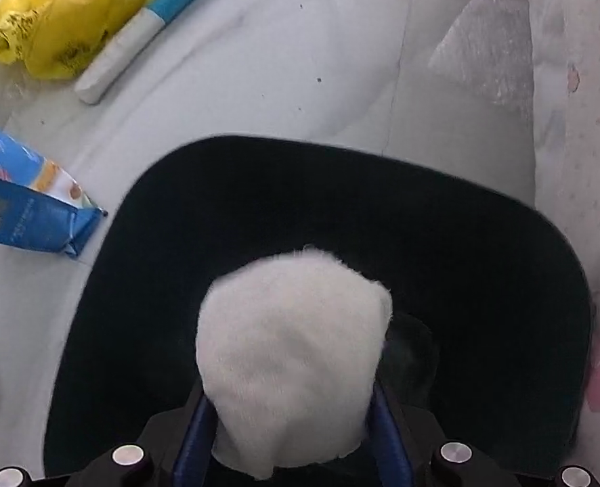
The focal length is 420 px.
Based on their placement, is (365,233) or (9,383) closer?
(365,233)

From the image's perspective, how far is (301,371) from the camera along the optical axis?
0.325 feet

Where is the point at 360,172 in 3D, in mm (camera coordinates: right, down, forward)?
(26, -31, 179)

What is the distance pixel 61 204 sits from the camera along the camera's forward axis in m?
0.464

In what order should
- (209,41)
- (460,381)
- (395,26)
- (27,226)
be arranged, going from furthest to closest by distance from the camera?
(209,41), (395,26), (27,226), (460,381)

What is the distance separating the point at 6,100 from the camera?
0.614m

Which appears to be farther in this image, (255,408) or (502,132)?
(502,132)

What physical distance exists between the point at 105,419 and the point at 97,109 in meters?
0.547

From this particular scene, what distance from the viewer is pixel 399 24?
0.533 metres

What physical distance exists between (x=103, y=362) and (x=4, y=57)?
0.638 meters

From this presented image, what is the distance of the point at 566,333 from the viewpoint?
0.148 m

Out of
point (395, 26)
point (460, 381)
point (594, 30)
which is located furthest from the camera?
point (395, 26)

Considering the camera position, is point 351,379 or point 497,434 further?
point 497,434

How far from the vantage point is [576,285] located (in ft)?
0.466

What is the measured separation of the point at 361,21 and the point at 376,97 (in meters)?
0.147

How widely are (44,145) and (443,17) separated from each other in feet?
2.176

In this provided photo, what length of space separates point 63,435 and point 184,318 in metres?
0.111

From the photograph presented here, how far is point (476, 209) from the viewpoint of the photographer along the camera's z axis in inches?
6.63

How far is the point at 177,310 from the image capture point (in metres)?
0.245

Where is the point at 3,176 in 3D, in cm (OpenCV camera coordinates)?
(-32.3, -7.9, 36.8)

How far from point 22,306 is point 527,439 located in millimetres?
628

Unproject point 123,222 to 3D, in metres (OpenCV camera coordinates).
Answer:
(-0.084, -0.011, 0.186)

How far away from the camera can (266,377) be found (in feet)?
0.324
